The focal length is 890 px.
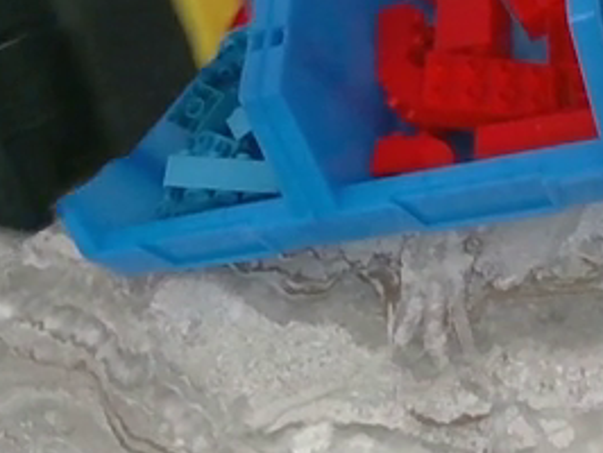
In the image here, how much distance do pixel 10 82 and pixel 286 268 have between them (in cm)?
30.6

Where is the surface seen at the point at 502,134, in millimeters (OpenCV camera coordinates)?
(95, -43, 412)

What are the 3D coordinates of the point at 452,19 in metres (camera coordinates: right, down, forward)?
(0.079, -0.109, 0.456)

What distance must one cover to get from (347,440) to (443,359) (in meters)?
0.061

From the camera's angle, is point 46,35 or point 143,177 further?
point 143,177

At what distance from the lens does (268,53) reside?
404 mm

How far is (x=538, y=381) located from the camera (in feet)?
1.287

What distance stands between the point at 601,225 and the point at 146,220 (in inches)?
10.30

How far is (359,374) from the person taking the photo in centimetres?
44.4

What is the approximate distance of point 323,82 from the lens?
42.3cm

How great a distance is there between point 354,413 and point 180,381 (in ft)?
0.377

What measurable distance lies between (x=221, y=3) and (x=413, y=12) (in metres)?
0.236

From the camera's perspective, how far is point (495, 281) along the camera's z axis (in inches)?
16.65

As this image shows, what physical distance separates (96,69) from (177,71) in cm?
2.7

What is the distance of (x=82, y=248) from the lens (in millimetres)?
500

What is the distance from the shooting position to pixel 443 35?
45.6 cm

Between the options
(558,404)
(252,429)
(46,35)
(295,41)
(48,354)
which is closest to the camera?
(46,35)

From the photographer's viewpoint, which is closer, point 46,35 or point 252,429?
point 46,35

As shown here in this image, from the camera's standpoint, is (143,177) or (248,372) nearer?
(248,372)

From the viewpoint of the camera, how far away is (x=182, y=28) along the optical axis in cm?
24.7

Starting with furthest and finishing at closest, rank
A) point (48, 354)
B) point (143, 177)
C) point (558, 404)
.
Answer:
1. point (48, 354)
2. point (143, 177)
3. point (558, 404)

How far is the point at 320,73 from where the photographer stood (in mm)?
425

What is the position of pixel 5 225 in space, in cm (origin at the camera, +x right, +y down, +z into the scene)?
(-6.8, -0.1, 21.2)
